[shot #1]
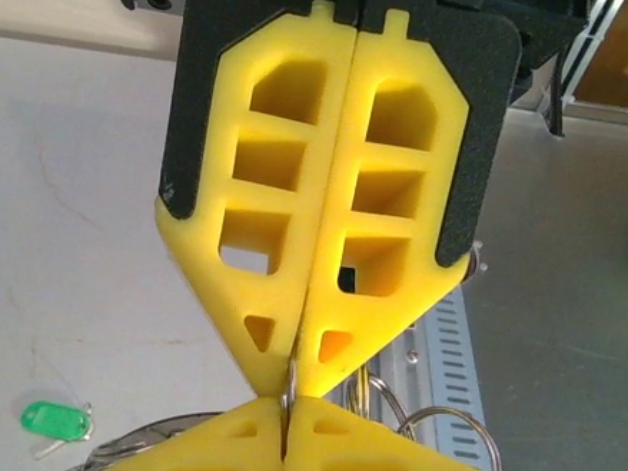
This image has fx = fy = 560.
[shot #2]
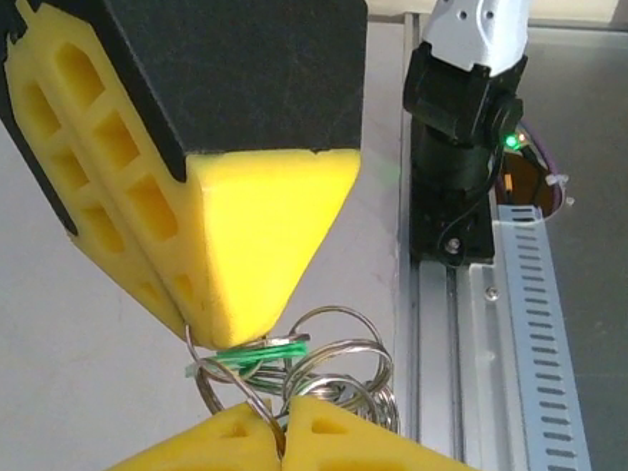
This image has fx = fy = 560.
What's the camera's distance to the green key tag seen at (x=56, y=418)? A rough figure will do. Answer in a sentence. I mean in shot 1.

The camera depth at the green key tag seen at (x=56, y=418) is 388 mm.

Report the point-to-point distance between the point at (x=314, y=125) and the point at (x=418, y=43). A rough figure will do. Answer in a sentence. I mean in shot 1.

The point at (x=314, y=125) and the point at (x=418, y=43) sit about 20 mm from each other.

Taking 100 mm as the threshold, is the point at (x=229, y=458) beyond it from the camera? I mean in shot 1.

Nope

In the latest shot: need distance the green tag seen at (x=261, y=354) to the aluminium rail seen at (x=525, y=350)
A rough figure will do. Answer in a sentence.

A string stretched from the green tag seen at (x=261, y=354) to the aluminium rail seen at (x=525, y=350) would measure 374 mm.

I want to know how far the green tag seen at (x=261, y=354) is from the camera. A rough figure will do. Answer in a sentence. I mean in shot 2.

The estimated depth of the green tag seen at (x=261, y=354) from the camera is 103 mm.

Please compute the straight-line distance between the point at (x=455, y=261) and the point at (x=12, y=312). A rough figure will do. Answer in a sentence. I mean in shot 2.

The Euclidean distance from the point at (x=455, y=261) to the point at (x=12, y=312) measures 369 mm.

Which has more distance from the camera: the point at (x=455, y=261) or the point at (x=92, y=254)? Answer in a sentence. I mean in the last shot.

Between the point at (x=92, y=254) and the point at (x=455, y=261), the more distant from the lens is the point at (x=455, y=261).

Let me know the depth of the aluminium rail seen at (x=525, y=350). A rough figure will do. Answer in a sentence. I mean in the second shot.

Measured from the camera, the aluminium rail seen at (x=525, y=350) is 432 mm away.

